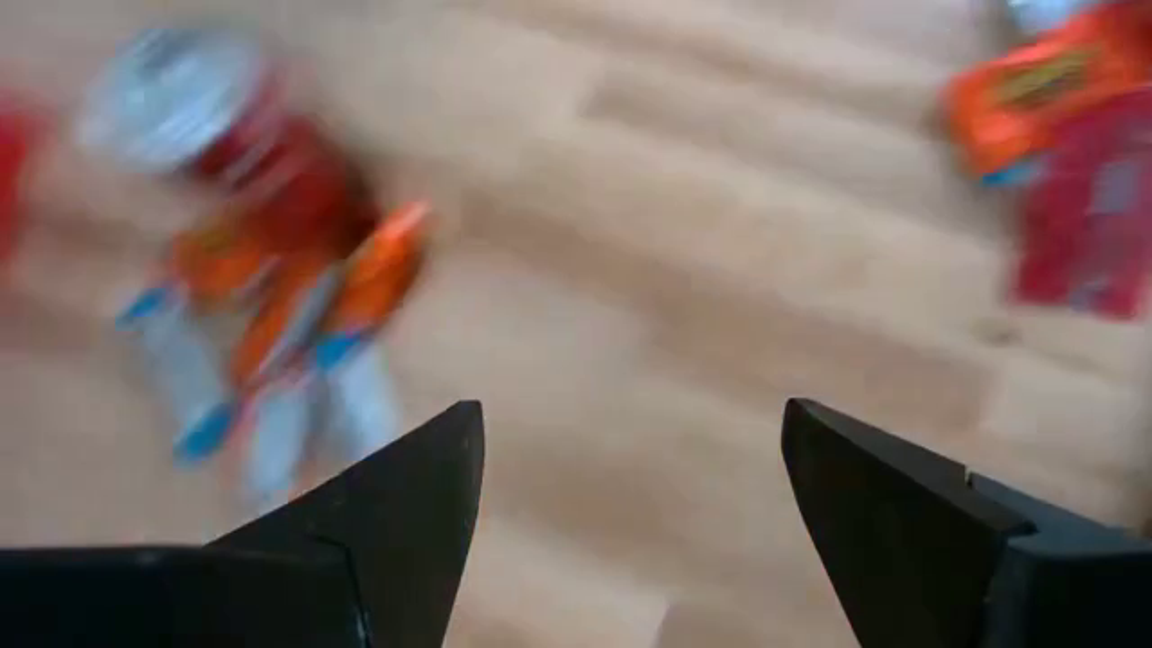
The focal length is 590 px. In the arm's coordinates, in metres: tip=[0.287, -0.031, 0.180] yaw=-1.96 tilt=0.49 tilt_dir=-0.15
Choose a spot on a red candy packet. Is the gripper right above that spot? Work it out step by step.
Red candy packet: at (1086, 254)
Spot straight below the gripper: (656, 402)
Error right in the picture ~ 0.211 m
Error up in the picture ~ 0.073 m
Picture right, in the arm's axes = (cos(yaw), sin(yaw)) = (cos(-1.96), sin(-1.96)) = (-0.379, -0.925)
Picture up, in the arm's axes = (-sin(yaw), cos(yaw)) = (0.925, -0.379)
Move = error right * picture right + error up * picture up = 0.211 * (-0.379, -0.925) + 0.073 * (0.925, -0.379) = (-0.012, -0.223) m
Target = tip + move = (0.287, -0.031) + (-0.012, -0.223) = (0.275, -0.254) m
Distance to move = sqrt((-0.012)**2 + (-0.223)**2) = 0.223 m
Lined up (within 0.02 m)? 0.223 >= 0.02, so no
